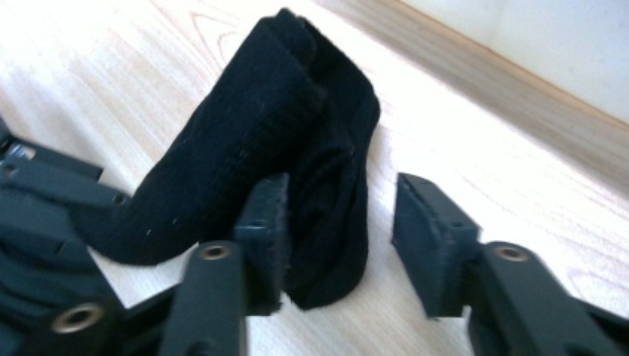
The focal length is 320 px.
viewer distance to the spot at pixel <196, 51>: 18.3 centimeters.
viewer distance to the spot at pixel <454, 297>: 7.5 centimeters.
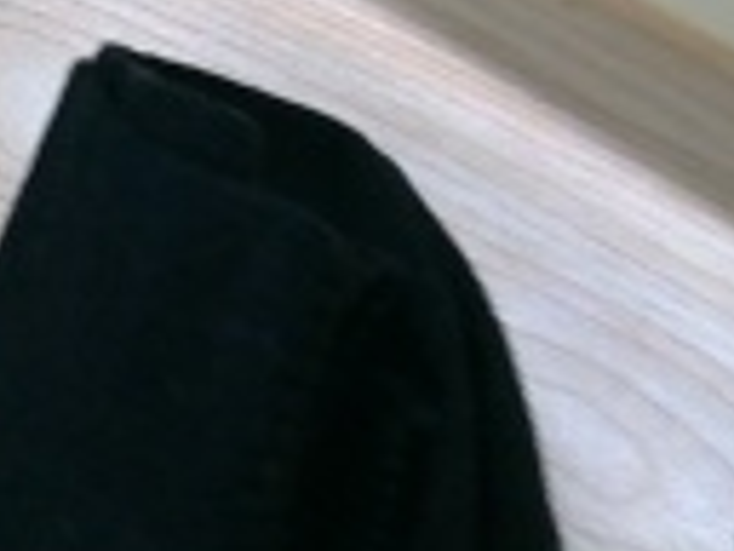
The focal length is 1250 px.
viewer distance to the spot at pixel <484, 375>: 17.8 centimeters.
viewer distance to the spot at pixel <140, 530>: 17.2 centimeters.
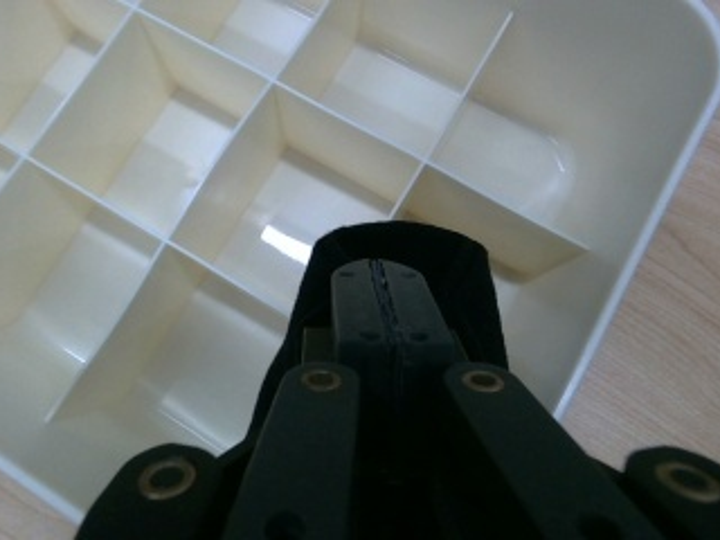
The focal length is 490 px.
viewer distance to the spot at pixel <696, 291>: 20.0 centimeters.
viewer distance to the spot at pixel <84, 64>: 20.8 centimeters.
